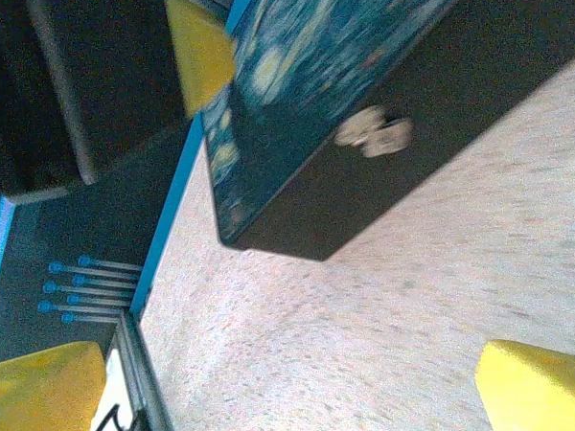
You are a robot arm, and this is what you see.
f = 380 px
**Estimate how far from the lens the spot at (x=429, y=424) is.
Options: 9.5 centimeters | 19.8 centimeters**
19.8 centimeters

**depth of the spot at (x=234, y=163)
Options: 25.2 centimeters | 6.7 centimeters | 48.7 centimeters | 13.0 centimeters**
25.2 centimeters

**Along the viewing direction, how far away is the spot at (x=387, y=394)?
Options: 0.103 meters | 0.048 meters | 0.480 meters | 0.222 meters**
0.222 meters

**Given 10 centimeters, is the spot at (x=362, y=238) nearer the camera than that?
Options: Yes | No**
No

